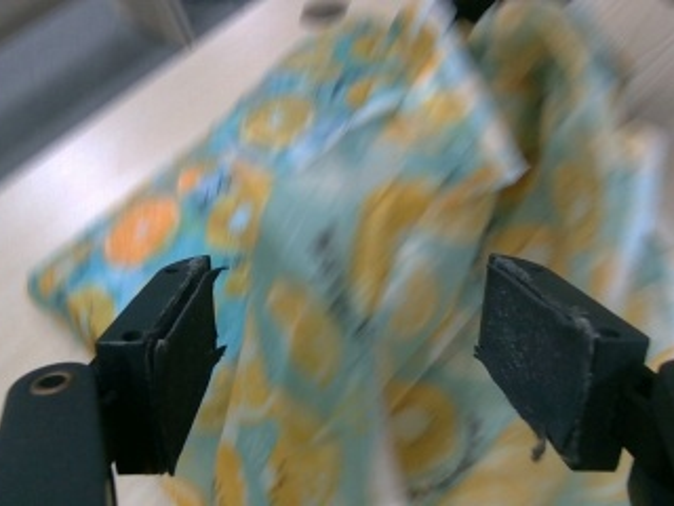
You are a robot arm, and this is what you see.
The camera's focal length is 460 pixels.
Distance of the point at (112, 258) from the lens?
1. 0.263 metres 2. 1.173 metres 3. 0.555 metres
1. 0.263 metres
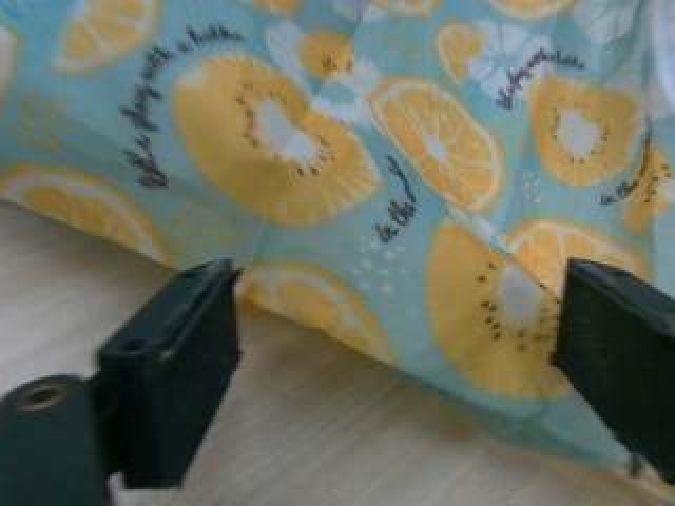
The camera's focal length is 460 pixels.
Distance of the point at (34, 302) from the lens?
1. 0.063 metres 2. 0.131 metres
2. 0.131 metres
